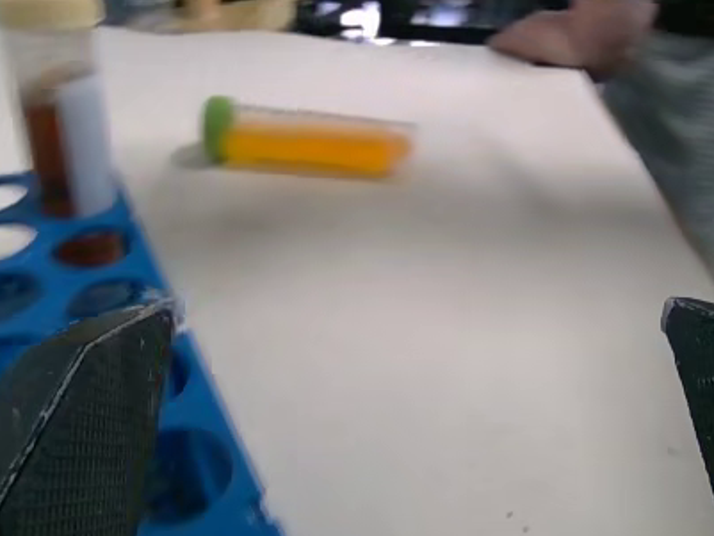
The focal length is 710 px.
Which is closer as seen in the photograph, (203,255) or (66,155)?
(66,155)

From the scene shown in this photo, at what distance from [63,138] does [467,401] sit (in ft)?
0.557

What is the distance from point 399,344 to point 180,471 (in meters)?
0.108

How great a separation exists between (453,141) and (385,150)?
0.192ft

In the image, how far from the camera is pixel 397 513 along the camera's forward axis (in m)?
0.200

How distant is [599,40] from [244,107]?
14.45 inches

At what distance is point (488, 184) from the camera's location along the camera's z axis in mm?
382

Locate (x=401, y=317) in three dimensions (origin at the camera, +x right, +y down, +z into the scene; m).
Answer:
(0.017, 0.020, 0.276)

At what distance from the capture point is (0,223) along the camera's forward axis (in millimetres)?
257

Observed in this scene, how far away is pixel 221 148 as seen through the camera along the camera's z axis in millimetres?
393

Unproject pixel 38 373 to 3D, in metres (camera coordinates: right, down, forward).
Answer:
(-0.033, 0.011, 0.071)

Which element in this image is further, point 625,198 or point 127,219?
point 625,198

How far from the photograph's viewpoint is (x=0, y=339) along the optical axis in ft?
0.663

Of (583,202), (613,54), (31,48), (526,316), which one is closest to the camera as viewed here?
(31,48)

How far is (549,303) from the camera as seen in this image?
0.945 ft

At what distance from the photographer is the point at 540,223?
34.8 centimetres

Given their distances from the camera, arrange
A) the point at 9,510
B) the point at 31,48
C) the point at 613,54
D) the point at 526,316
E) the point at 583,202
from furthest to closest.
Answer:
1. the point at 613,54
2. the point at 583,202
3. the point at 526,316
4. the point at 31,48
5. the point at 9,510

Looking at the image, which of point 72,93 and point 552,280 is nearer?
point 72,93

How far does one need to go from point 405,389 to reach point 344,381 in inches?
0.83

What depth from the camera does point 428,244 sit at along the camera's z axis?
324mm

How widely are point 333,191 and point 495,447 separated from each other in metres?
0.183

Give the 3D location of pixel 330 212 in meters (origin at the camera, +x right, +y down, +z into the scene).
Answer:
(-0.014, -0.027, 0.348)

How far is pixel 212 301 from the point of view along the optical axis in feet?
0.921
